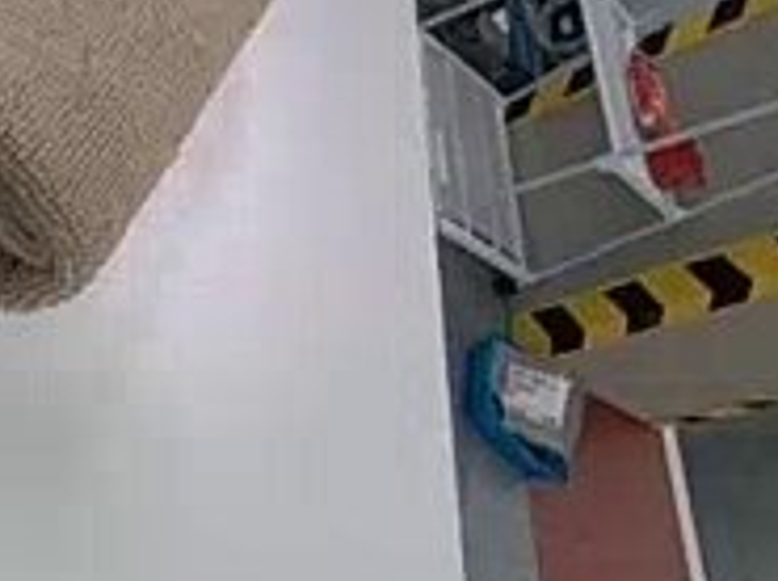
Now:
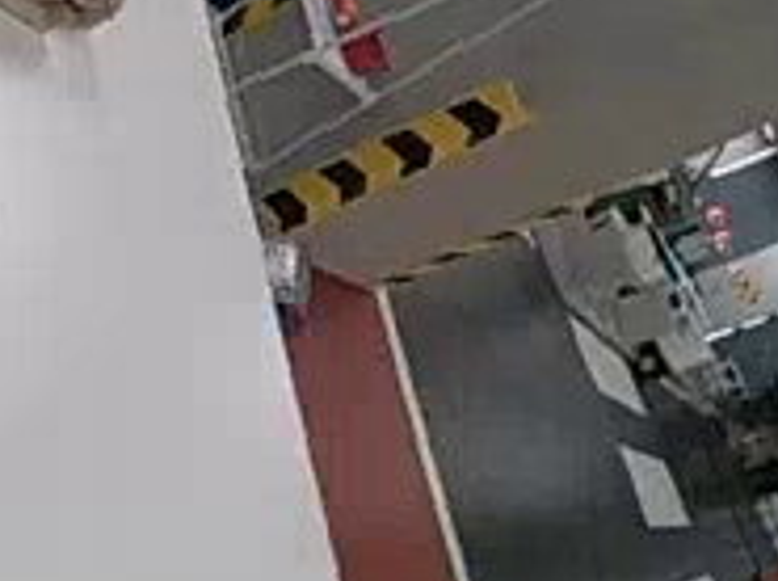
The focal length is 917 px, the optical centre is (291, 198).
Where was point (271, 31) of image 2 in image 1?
[560, 124]
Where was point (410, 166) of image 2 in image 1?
[721, 299]
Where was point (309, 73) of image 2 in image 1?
[603, 181]
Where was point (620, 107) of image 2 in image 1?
out of view
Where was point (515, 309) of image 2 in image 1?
out of view
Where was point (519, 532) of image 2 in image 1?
out of view
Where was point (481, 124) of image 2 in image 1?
out of view
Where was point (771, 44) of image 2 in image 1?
out of view
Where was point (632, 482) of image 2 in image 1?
out of view
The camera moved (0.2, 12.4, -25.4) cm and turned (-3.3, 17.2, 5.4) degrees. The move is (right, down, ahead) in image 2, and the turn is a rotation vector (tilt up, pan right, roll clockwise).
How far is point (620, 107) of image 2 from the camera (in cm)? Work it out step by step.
Same point in image 1: out of view, so can't triangulate
Depth by eye ≈ 234.2 cm
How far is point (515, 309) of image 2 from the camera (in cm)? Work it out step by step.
Same point in image 1: out of view, so can't triangulate
Depth by eye ≈ 522.1 cm
